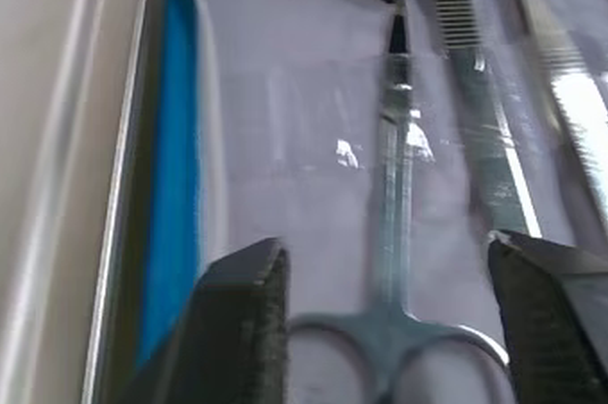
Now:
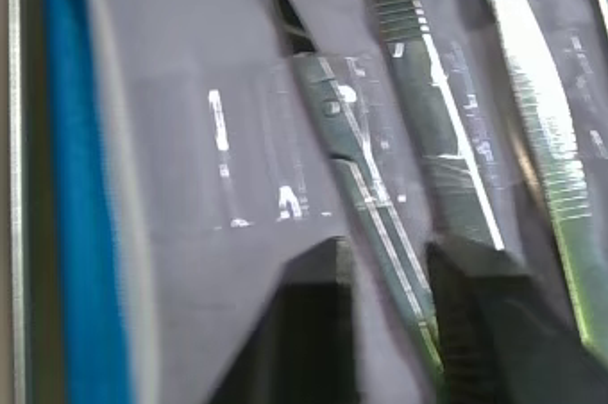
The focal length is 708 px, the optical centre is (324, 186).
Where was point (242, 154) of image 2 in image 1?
[311, 121]
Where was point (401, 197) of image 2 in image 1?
[444, 155]
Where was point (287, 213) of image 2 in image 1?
[343, 161]
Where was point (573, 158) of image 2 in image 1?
[602, 127]
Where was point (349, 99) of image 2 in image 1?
[407, 88]
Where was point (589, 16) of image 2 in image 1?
out of view
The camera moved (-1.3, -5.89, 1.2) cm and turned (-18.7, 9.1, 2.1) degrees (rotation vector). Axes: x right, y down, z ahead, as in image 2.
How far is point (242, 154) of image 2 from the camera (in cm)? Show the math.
Same point in image 1: (311, 121)
Lens distortion: small
Without the rotation = (311, 121) rotated by (18.7, -9.1, -2.1) degrees = (183, -129)
Parallax in y = -129 − 154 = -283 px
Pixels from centre = -129 − 186 = -315 px
Depth = (focal length × move down − pixels from centre × move ahead) ÷ parallax = (708 × (-5.89) − (-315) × 1.2) ÷ (-283) = (-4170.12 − (-378)) ÷ (-283) = -3792.12 ÷ (-283) = 13.4 cm
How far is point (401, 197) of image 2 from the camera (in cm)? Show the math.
Same point in image 1: (444, 155)
Lens distortion: small
Without the rotation = (444, 155) rotated by (18.7, -9.1, -2.1) degrees = (328, -90)
Parallax in y = -90 − 197 = -287 px
Pixels from centre = -90 − 186 = -276 px
Depth = (focal length × move down − pixels from centre × move ahead) ÷ parallax = (708 × (-5.89) − (-276) × 1.2) ÷ (-287) = (-4170.12 − (-331.2)) ÷ (-287) = -3838.92 ÷ (-287) = 13.4 cm
